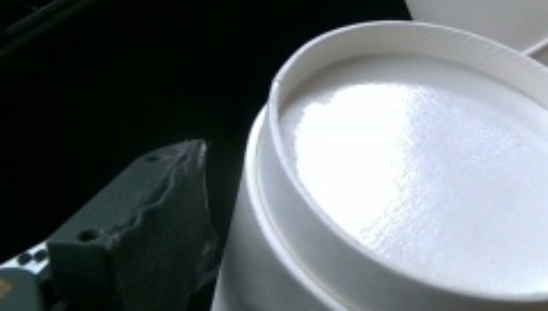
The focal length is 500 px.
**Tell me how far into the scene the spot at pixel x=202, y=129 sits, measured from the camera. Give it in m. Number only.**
1.281

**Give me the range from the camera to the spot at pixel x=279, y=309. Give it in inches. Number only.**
2.8

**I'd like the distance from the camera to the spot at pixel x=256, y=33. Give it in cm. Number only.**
133.9

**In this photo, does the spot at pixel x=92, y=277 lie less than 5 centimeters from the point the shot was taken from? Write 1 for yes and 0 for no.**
0

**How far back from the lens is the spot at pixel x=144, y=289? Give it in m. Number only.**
0.078

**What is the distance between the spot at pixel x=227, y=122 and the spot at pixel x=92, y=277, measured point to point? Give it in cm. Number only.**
124.8

